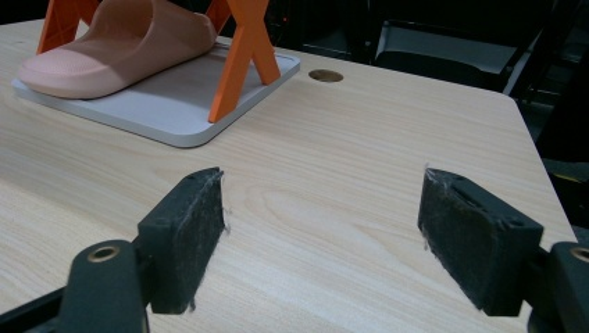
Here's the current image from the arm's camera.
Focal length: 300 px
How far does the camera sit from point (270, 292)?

about 16.2 cm

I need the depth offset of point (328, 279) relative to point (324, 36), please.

about -200.4 cm

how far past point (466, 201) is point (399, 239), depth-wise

about 12.1 cm

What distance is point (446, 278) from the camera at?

about 17.6 cm

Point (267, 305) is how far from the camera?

about 15.5 cm

